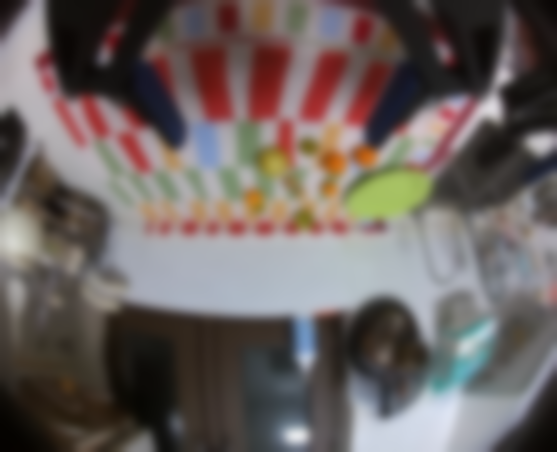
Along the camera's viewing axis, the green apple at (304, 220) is 51.5 centimeters out.
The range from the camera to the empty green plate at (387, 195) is 46.5 centimeters.
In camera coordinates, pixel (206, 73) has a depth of 21.5 centimeters.
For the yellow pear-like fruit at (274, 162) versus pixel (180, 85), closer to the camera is pixel (180, 85).
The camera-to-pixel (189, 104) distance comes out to 25.3 centimeters.
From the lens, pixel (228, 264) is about 54.8 centimeters away.
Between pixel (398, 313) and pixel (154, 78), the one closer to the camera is pixel (154, 78).
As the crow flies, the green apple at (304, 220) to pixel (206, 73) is 38.9 centimeters.
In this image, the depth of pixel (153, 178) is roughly 39.0 centimeters.
